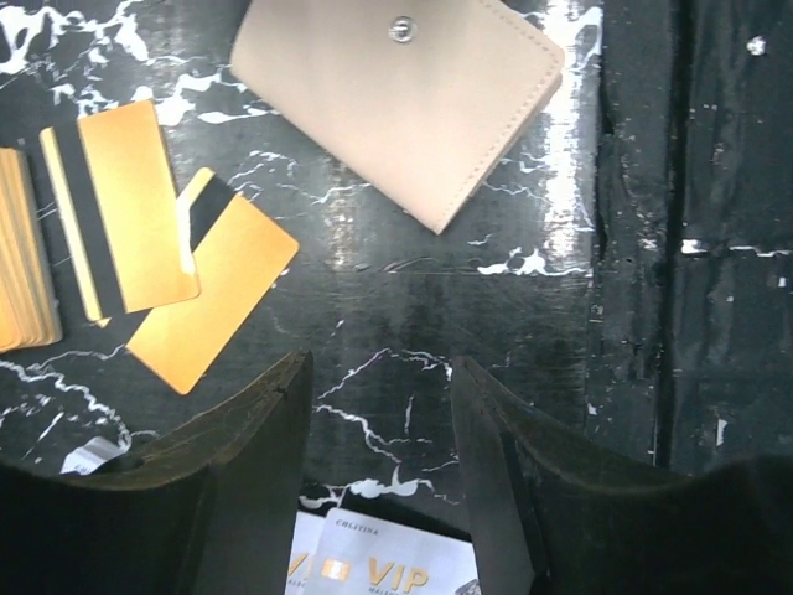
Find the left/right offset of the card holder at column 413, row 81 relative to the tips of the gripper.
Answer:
right 1.2 cm
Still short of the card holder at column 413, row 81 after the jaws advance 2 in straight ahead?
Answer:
yes
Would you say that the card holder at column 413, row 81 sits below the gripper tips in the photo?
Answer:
no
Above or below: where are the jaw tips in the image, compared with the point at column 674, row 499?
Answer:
above
